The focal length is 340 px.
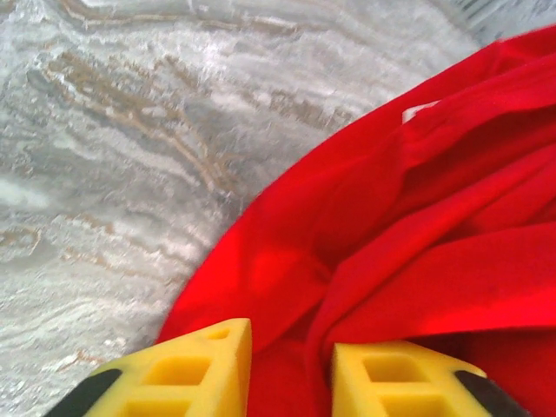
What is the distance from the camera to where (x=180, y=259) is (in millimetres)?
213

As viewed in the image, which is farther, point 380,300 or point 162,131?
point 162,131

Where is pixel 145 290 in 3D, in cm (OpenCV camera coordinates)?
(-7.9, 4.7, 19.7)

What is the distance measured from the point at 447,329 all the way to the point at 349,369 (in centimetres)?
2.2

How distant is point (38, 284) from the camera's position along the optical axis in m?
0.172

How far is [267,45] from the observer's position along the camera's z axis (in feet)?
1.015

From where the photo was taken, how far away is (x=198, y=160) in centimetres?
23.9

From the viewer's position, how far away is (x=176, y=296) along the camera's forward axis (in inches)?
8.03

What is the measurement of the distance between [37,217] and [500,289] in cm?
20.7

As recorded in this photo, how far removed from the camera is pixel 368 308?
7.6cm

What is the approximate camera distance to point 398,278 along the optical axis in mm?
78

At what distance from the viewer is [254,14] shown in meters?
0.312

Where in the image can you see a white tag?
(413, 110)

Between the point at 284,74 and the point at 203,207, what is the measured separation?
6.11 inches

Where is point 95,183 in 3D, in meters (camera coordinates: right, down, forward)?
(-0.110, -0.015, 0.199)

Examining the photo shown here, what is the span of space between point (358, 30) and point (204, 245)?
0.323 meters

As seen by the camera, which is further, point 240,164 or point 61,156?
point 240,164

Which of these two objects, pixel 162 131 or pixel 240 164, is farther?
pixel 240 164
